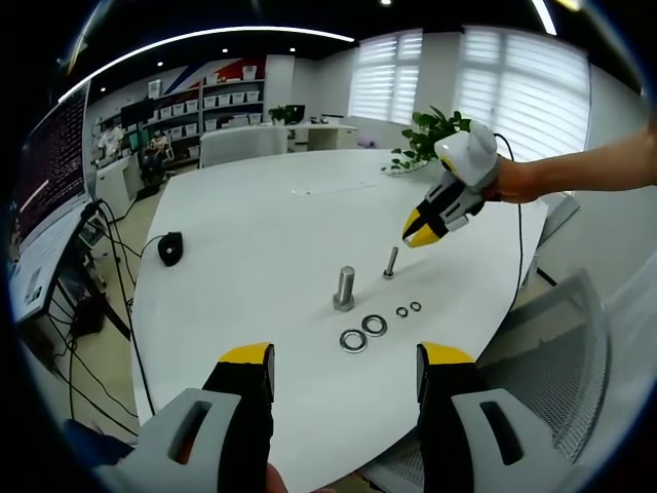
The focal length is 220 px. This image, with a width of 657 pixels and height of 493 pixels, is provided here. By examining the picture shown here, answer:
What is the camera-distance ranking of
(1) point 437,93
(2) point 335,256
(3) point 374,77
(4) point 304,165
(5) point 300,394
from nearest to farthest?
1. (5) point 300,394
2. (2) point 335,256
3. (4) point 304,165
4. (1) point 437,93
5. (3) point 374,77

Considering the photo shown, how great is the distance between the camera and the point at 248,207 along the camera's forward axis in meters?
0.54

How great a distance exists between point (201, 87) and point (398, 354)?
469.6cm

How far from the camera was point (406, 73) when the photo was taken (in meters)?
2.37

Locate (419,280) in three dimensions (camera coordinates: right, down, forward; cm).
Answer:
(14.4, 5.3, 36.9)

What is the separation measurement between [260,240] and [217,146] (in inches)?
32.81

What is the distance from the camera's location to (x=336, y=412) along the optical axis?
18.9 cm

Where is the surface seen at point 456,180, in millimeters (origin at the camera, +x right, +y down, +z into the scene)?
(175, -106, 278)

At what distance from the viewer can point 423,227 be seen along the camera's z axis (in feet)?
0.98

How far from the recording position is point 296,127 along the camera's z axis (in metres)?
2.53

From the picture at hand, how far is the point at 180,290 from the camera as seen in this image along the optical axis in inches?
11.57

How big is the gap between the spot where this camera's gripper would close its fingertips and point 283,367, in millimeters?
153

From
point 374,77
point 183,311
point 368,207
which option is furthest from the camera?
point 374,77

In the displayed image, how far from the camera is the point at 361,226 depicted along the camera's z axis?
0.50 m

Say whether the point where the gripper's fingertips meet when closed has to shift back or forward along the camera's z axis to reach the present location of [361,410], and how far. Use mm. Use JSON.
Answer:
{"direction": "forward", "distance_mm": 76}

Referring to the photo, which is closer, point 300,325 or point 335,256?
point 300,325

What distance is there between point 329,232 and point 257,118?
166.69 inches

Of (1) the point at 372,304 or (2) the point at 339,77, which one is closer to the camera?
(1) the point at 372,304

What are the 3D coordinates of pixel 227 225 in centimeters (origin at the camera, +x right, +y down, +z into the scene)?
(-26.4, -6.2, 46.4)

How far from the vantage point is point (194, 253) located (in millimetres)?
372

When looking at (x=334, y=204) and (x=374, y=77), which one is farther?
(x=374, y=77)

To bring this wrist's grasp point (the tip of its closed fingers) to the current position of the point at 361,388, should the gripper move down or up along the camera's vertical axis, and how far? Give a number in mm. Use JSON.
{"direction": "down", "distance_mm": 100}

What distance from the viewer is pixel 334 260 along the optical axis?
1.300 ft

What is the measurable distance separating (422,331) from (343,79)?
4780 mm

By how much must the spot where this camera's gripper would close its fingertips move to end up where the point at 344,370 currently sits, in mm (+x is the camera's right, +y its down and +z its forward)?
(3, 83, 117)

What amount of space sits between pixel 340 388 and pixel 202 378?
6.61 inches

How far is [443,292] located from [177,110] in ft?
15.32
